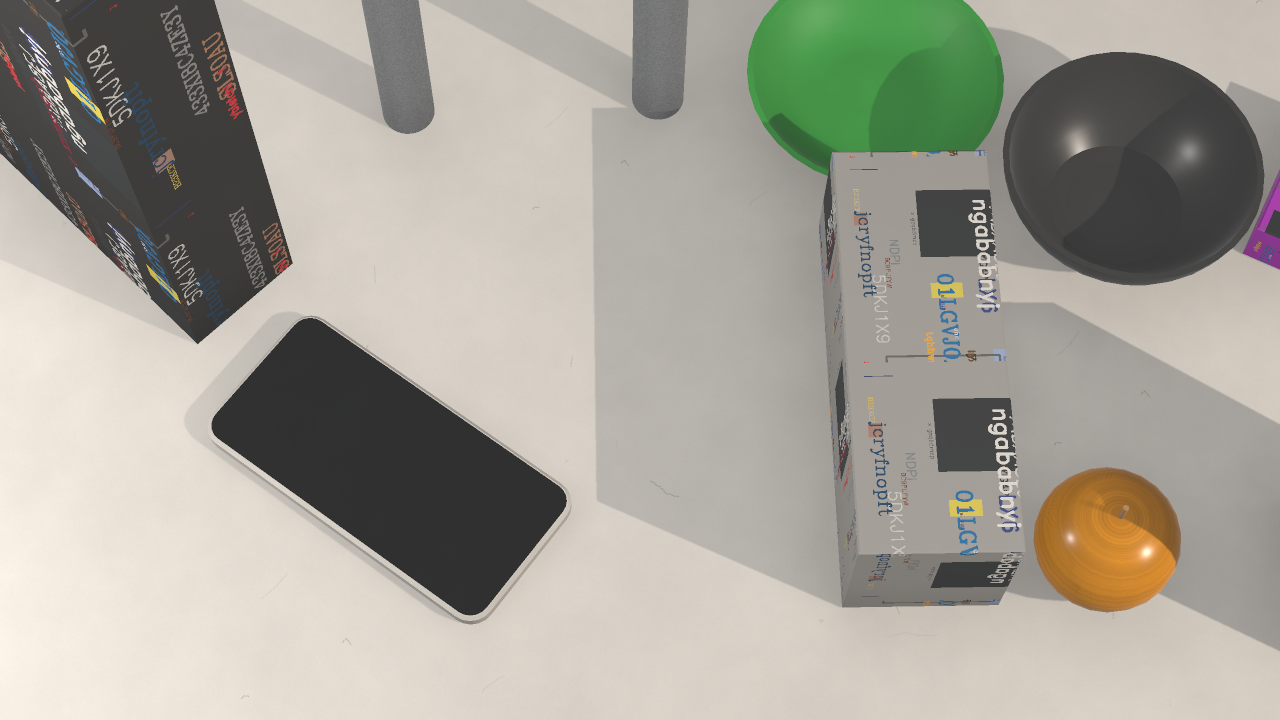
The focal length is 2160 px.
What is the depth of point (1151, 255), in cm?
102.0
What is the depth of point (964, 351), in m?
0.925
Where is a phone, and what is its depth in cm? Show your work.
Location: (391, 468)
Opposite edges: (253, 367), (529, 566)
Apparent span = √((529 - 253)² + (566 - 367)²) = 340 px
True span ≈ 15.9 cm
Distance = focal length · true span / apparent span = 2160 · 15.9 / 340 = 101.0 cm
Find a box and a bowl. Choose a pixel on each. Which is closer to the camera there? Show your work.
Box: pixel (918, 381), depth ≈ 91.9 cm
Bowl: pixel (874, 77), depth ≈ 106.0 cm
Comparison: 91.9 < 106.0
Closer to the camera: box
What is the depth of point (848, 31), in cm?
106.9
